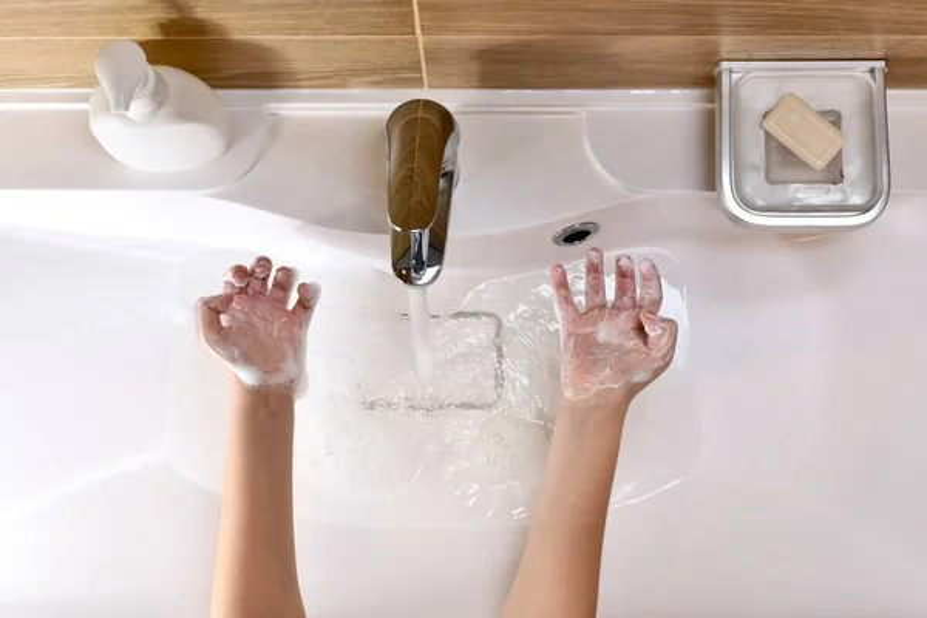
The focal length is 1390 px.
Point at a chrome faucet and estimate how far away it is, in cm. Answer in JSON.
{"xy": [421, 187], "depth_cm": 90.4}
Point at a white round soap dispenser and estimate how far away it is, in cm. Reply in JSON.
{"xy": [155, 113], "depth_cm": 96.0}
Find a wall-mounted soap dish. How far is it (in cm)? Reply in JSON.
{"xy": [779, 170], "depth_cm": 103.0}
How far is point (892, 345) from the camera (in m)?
1.163
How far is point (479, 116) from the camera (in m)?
1.057
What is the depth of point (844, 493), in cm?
116.1
